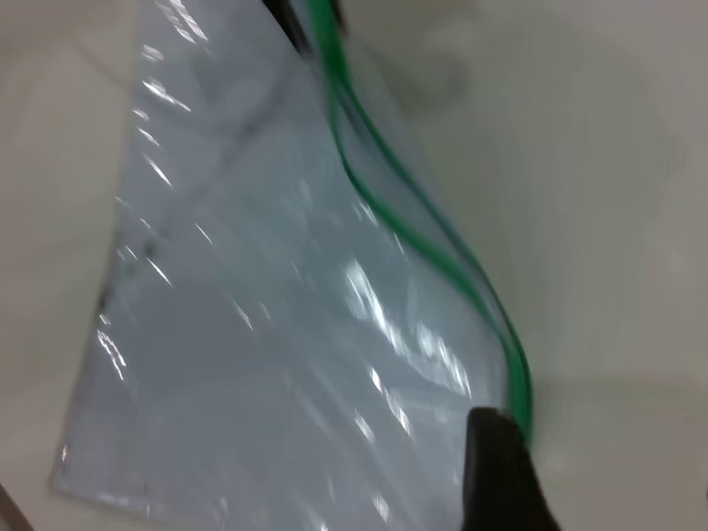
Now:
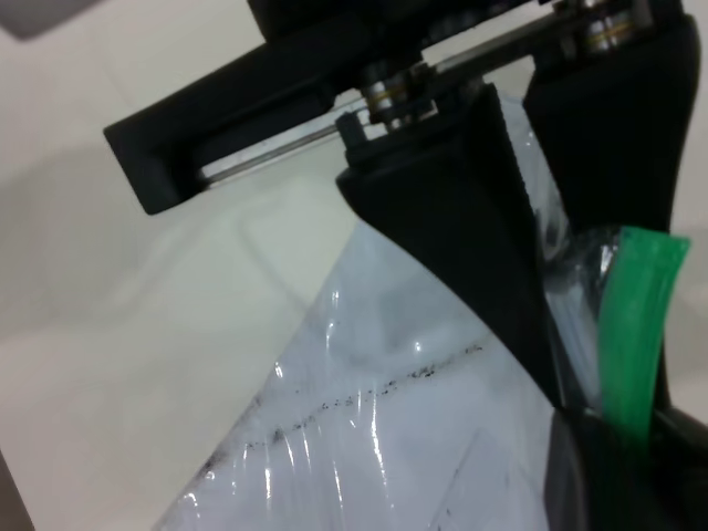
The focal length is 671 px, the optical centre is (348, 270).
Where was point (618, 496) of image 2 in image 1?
on the gripper
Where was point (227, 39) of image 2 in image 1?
out of view
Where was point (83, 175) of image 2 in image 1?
out of view
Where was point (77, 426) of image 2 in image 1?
out of view
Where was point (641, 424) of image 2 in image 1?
on the gripper
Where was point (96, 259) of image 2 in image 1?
out of view
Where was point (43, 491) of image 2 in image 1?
out of view
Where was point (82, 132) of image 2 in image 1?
out of view
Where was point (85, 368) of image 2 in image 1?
out of view
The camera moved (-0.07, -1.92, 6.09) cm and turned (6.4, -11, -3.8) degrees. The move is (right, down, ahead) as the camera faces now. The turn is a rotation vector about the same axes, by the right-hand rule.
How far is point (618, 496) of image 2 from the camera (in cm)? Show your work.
Match in image 1: it moves with the camera, so can't triangulate
Estimated depth ≈ 9.5 cm
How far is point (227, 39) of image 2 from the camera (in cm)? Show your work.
Match in image 1: out of view, so can't triangulate
Estimated depth ≈ 40.5 cm
